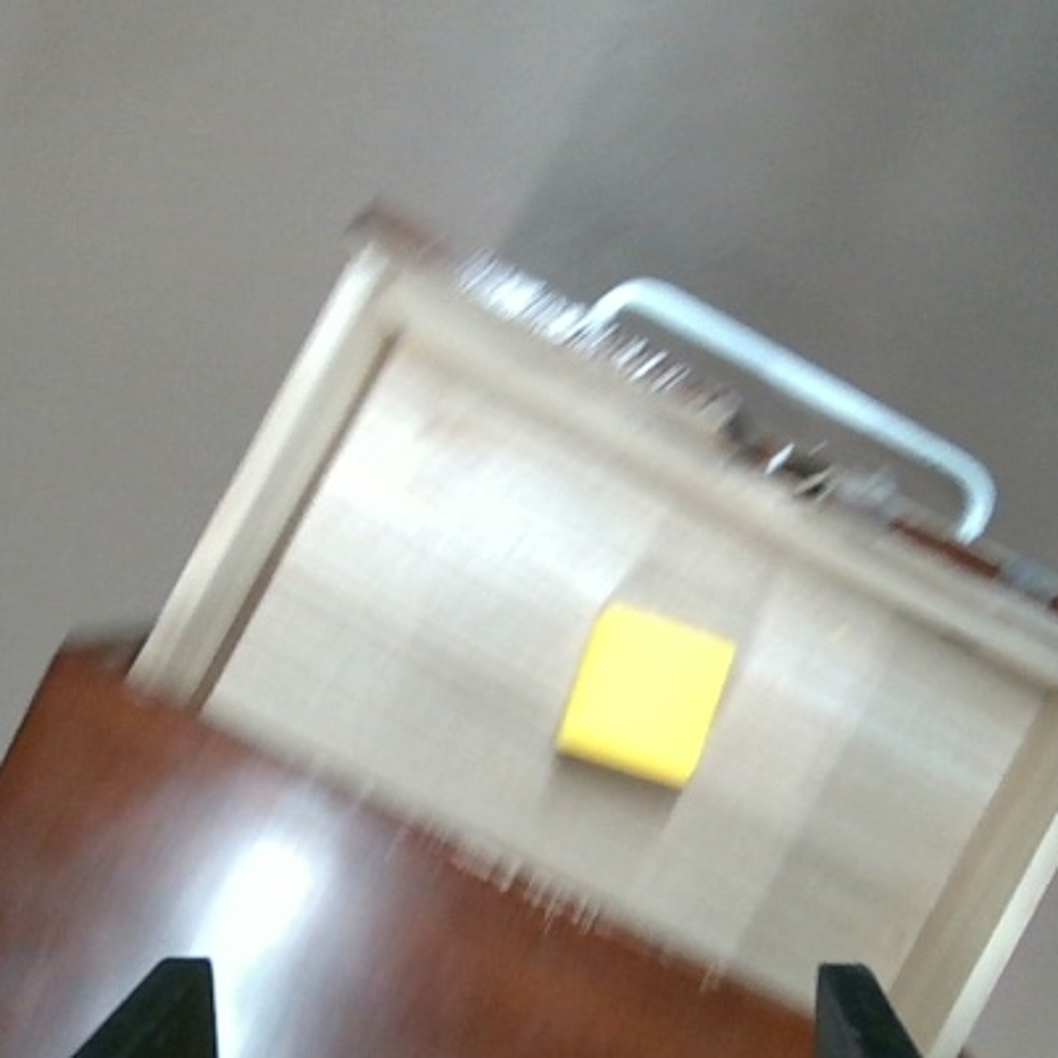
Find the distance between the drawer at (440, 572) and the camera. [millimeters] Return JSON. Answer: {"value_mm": 401}
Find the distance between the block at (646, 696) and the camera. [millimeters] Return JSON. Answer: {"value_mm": 364}
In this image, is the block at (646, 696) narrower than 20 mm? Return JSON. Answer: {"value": false}
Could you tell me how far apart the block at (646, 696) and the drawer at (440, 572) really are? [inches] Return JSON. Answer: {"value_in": 3.8}
